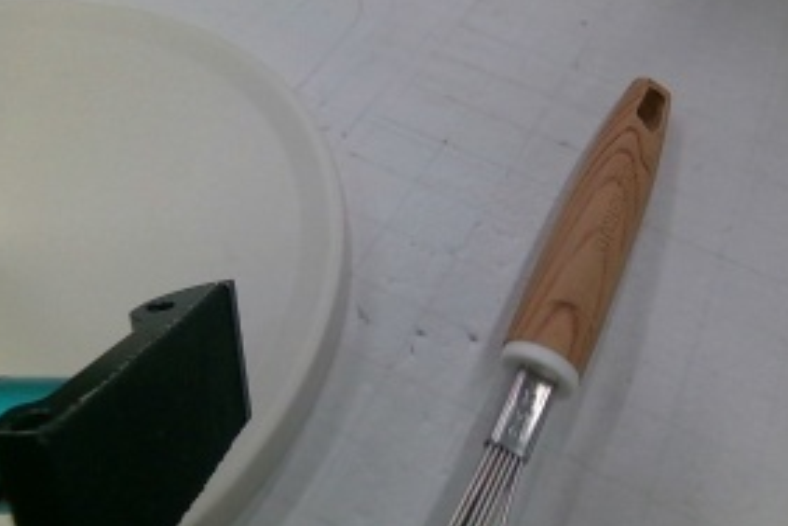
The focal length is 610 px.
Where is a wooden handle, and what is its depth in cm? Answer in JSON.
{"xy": [571, 286], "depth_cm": 15.0}
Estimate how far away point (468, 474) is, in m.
0.14
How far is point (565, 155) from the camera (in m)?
0.21
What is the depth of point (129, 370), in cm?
6.7
